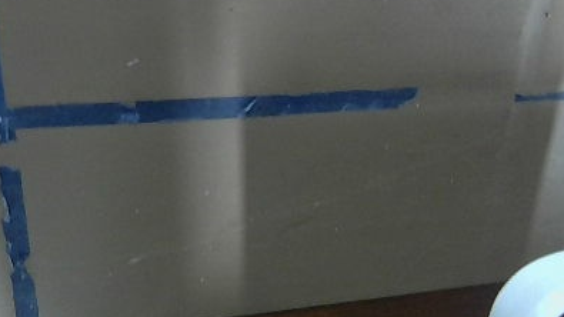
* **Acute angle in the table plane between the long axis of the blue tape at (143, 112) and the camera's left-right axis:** 3 degrees
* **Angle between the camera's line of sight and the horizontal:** 62 degrees
